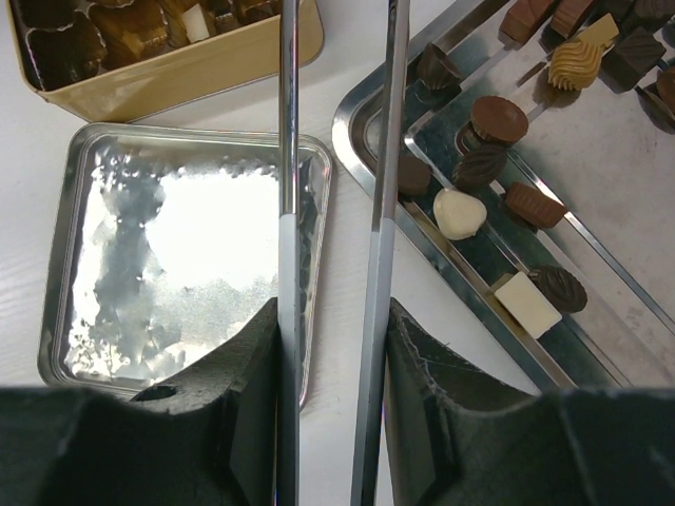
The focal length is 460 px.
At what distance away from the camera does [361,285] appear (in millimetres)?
295

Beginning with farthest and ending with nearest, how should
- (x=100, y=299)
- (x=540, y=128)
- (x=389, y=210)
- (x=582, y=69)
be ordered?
(x=100, y=299), (x=540, y=128), (x=582, y=69), (x=389, y=210)

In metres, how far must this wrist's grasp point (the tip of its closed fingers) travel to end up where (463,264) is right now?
0.159

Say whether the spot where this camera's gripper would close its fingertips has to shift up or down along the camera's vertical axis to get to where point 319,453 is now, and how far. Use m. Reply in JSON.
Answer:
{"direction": "down", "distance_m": 0.111}

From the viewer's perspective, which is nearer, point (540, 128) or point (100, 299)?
point (540, 128)

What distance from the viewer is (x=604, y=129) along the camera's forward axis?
284mm

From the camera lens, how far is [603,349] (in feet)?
0.900

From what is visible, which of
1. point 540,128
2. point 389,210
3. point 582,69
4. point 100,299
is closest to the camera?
point 389,210

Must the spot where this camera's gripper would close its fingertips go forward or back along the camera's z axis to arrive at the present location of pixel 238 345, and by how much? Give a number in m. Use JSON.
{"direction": "back", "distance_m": 0.049}

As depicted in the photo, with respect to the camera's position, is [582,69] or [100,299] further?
[100,299]

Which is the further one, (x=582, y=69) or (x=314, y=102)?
(x=314, y=102)

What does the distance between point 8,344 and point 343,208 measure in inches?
10.00

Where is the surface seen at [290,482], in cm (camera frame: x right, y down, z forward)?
(-1.2, 5.9, 11.6)

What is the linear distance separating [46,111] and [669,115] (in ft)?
1.379

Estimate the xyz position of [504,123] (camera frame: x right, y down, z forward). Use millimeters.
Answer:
(101, -78, 275)

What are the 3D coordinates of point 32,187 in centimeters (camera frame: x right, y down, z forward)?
(-22.0, -4.7, 32.6)

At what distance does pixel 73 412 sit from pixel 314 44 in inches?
12.12

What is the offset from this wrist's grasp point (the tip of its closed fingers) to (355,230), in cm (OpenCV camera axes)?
(1.3, -3.2, 14.8)

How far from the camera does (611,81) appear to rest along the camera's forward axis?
0.286 metres

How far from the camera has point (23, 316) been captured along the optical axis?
1.046 ft

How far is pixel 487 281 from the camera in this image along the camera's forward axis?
0.285 meters

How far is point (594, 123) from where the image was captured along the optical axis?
285 millimetres

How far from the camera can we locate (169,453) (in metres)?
0.051

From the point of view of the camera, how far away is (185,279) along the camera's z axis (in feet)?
1.001

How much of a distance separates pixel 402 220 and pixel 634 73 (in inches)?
6.51

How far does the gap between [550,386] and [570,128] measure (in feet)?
0.527

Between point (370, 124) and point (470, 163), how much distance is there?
0.071m
